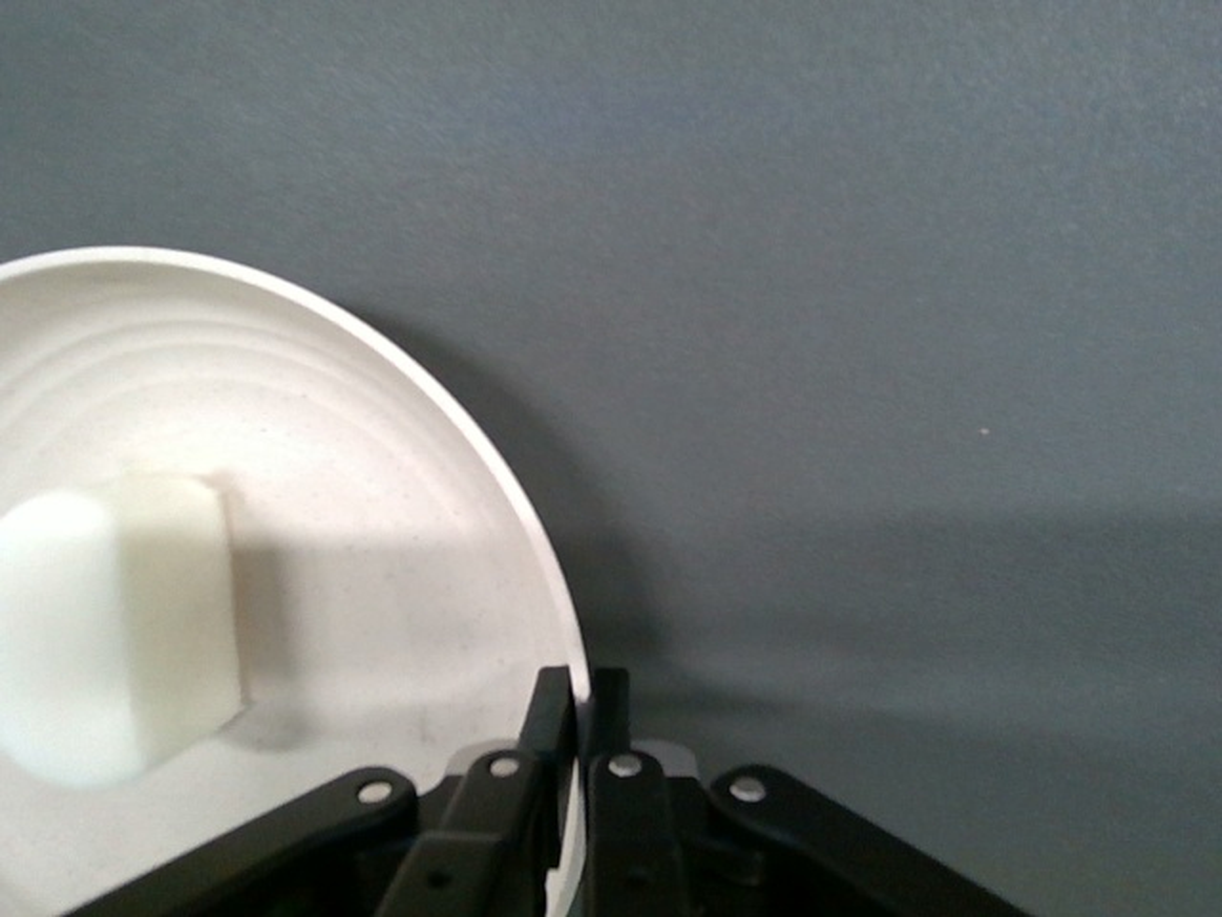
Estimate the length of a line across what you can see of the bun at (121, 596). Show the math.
True span ≈ 5.8 cm
Endpoints: (121, 484), (121, 782)
Apparent span = 782 − 484 = 298 px
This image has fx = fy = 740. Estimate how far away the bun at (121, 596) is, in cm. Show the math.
Distance = focal length × true span ÷ apparent span = 740 × 5.8 ÷ 298 = 14.4 cm
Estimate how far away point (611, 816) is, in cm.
10.5
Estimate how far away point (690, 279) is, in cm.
15.7
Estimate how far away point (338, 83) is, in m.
0.160
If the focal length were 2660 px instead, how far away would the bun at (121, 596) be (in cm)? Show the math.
Distance = focal length × true span ÷ apparent span = 2660 × 5.8 ÷ 298 = 51.8 cm
